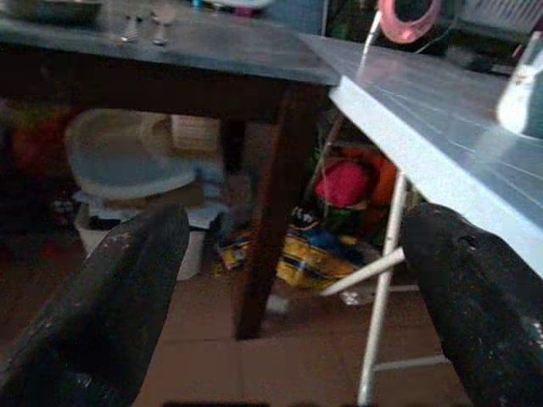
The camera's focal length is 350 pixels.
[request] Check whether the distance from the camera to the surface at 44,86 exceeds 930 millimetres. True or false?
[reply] False.
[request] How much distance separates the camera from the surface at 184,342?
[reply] 839 millimetres.
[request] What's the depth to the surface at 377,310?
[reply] 733 millimetres.
